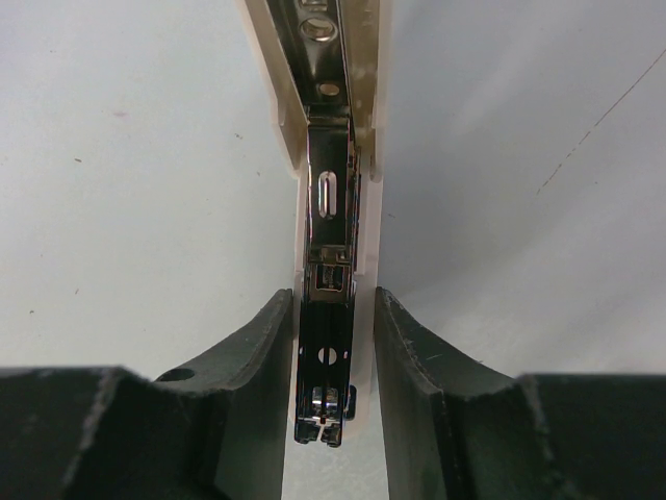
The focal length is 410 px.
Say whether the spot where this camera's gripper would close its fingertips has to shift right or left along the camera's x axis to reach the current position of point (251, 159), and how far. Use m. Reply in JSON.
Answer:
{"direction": "left", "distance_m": 0.032}

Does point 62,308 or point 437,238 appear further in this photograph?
point 62,308

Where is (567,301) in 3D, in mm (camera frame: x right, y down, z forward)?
(81, 17, 143)

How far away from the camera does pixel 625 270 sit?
139 millimetres

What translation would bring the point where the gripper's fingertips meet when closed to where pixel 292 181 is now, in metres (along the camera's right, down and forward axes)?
(-0.016, -0.043, 0.004)

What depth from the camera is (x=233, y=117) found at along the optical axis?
155 millimetres

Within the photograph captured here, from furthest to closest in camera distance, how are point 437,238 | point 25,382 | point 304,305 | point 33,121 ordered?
point 33,121 > point 437,238 > point 304,305 > point 25,382

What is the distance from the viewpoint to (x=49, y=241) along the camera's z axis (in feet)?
0.571

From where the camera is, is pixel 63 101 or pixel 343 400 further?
pixel 63 101

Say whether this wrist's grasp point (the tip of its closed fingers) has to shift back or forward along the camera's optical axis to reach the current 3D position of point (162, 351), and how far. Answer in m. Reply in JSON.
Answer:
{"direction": "forward", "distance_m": 0.022}

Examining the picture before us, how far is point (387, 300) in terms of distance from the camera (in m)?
0.127

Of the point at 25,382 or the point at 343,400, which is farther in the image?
the point at 343,400

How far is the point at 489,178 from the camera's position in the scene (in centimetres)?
14.3

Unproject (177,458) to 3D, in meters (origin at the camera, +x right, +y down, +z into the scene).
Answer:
(-0.017, 0.022, 0.042)

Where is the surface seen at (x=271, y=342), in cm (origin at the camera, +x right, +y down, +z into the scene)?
(-1.6, 2.1, 9.5)

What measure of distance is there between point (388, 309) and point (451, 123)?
0.071 meters

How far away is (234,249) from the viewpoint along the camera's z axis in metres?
0.161

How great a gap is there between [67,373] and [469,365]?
6.8 cm

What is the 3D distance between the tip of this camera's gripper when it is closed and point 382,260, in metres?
0.023

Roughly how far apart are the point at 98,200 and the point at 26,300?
0.059 m

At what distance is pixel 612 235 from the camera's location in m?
0.138

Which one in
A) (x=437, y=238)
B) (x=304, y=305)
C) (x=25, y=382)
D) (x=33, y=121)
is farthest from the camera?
(x=33, y=121)

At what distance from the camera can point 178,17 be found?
6.05 inches

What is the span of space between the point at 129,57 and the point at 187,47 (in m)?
0.025

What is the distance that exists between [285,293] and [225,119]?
7.2 centimetres

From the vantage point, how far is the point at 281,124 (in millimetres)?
104

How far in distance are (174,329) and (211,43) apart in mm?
114
